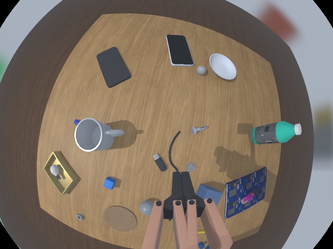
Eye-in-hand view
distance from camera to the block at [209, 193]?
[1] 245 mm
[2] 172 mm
[1]
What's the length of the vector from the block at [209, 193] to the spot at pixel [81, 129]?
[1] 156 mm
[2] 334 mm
[2]
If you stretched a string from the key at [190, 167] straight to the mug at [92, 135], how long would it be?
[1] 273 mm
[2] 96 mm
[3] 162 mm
[1]
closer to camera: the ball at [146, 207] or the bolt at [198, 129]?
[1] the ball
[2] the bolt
[1]
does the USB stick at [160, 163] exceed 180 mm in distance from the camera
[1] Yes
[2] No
[1]
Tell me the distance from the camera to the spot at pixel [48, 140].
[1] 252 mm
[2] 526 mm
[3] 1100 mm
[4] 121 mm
[1]
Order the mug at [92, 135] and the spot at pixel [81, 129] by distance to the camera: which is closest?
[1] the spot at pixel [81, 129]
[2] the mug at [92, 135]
[1]
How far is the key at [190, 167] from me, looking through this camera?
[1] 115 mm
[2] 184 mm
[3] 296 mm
[3]
